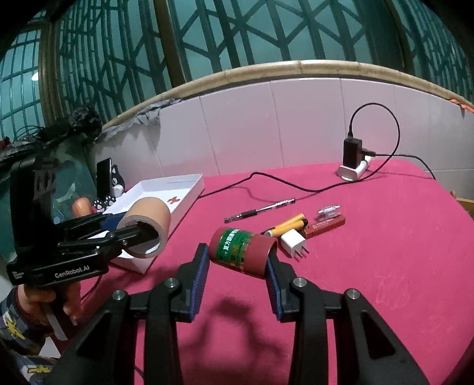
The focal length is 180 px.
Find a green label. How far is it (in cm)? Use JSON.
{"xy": [233, 241], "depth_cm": 11.2}
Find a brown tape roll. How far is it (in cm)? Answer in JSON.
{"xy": [150, 210], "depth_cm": 15.9}
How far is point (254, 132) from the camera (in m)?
0.48
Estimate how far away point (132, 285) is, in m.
0.25
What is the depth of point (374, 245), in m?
0.21
